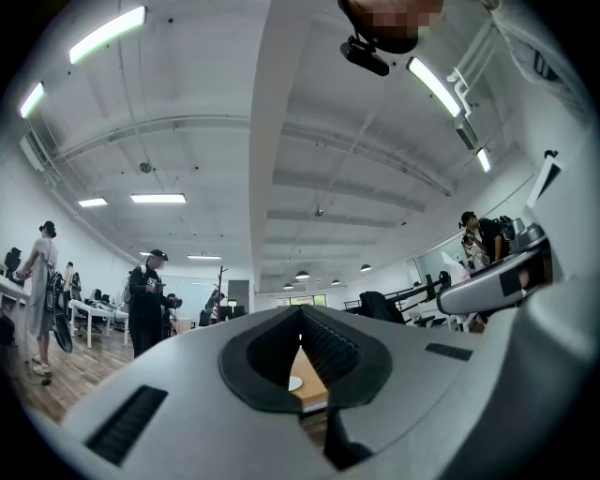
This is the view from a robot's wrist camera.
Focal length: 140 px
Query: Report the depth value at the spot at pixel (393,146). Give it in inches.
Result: The depth is 86.2 inches.
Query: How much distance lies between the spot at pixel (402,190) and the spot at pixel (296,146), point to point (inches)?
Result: I'd say 135.5 inches.
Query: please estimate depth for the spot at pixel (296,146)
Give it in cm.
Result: 239.2 centimeters or so.
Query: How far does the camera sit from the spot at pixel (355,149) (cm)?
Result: The camera is 228.4 centimeters from the spot at pixel (355,149).
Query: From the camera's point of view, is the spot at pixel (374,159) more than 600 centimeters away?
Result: nope
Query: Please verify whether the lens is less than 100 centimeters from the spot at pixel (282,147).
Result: nope
